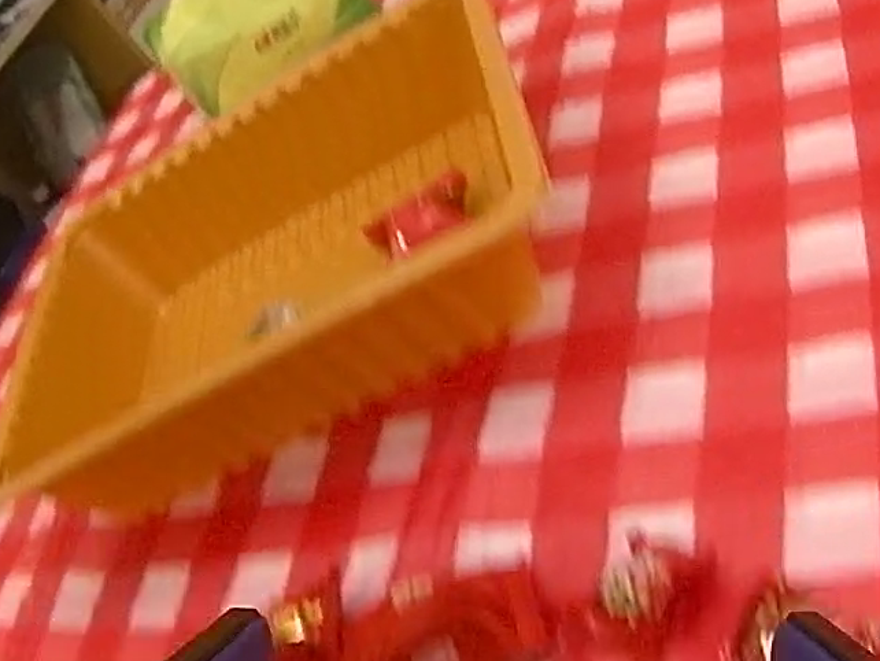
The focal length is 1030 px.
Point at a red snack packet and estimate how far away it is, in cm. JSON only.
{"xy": [650, 594], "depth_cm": 27.6}
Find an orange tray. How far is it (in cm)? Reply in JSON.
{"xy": [200, 235], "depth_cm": 53.3}
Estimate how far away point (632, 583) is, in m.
0.280
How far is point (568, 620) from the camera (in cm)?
30.1
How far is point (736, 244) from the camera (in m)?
0.367
